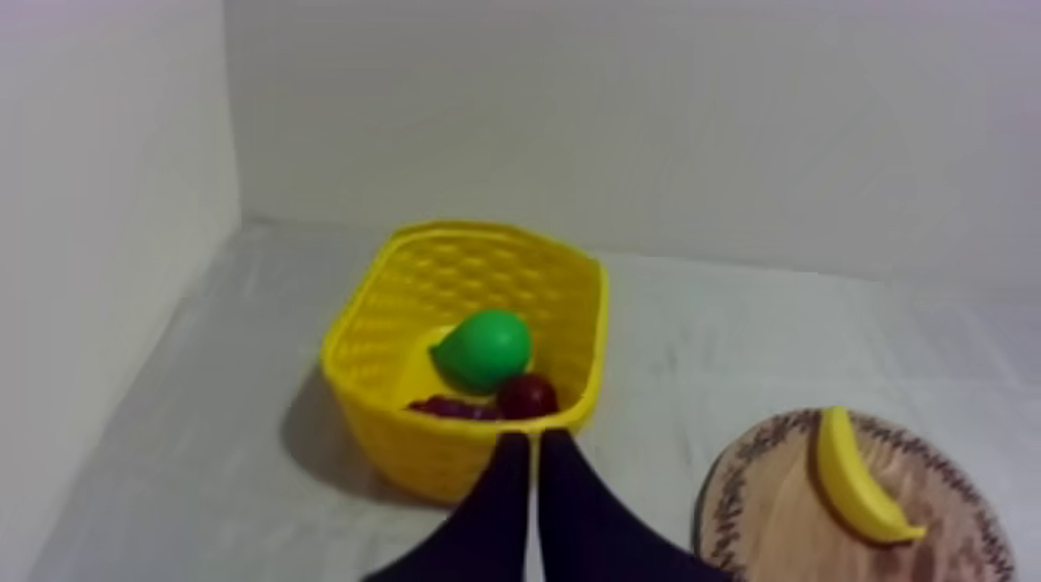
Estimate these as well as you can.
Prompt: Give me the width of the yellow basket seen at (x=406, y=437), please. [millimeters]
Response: Somewhere near 195 mm.

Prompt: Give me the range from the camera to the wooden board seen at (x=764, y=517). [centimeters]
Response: Roughly 41.5 cm from the viewpoint.

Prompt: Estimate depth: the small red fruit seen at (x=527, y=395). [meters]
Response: 0.456 m from the camera.

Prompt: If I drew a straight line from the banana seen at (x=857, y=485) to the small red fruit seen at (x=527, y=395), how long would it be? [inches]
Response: Estimated: 11.0 in.

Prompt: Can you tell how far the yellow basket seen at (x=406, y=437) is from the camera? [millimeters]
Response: The depth is 359 mm.

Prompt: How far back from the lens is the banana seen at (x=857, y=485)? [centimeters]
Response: I'd say 40.8 cm.

